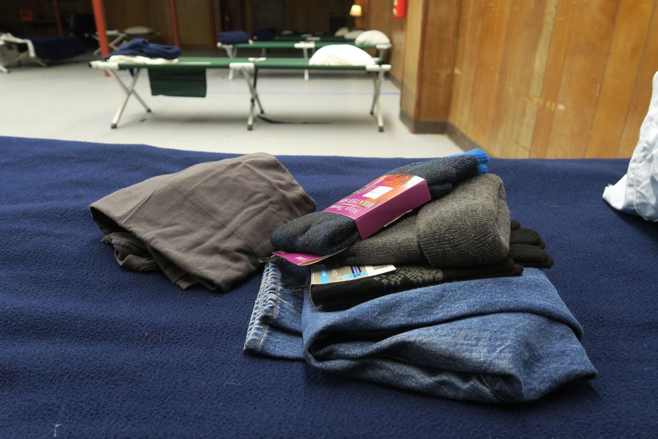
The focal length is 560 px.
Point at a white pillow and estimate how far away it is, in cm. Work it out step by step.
Location: (340, 56)
Edges: (311, 56), (372, 56)
Size in pixels = 372 − 311 = 61 px
Real size ≈ 37.5 cm
Distance = focal length × real size / size in pixels = 560 × 37.5 / 61 = 344.3 cm
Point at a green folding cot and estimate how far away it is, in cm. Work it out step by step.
Location: (239, 67)
Edges: (89, 64), (381, 80)
Size in pixels = √((381 − 89)² + (80 − 64)²) = 292 px
Real size ≈ 178.0 cm
Distance = focal length × real size / size in pixels = 560 × 178.0 / 292 = 341.4 cm
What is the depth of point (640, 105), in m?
1.681
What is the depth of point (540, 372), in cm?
98.4
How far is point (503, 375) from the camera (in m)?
0.958
